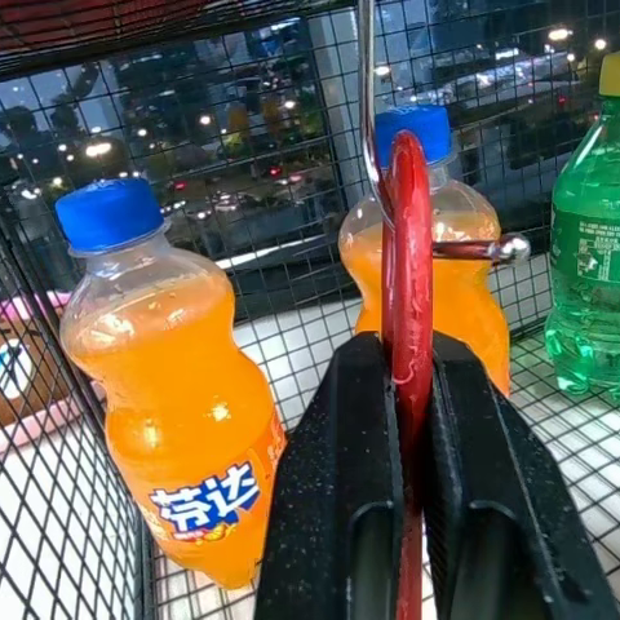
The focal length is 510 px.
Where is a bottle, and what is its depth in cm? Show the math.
Position in the image: (193, 429)
Edges: (107, 411), (241, 352)
Span in the image = √((241 - 107)² + (411 - 352)²) = 146 px
Actual span ≈ 5.5 cm
Distance = focal length · actual span / span in the image = 510 · 5.5 / 146 = 19.2 cm
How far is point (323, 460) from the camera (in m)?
0.06
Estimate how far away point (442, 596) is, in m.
0.07
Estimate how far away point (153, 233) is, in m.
0.16
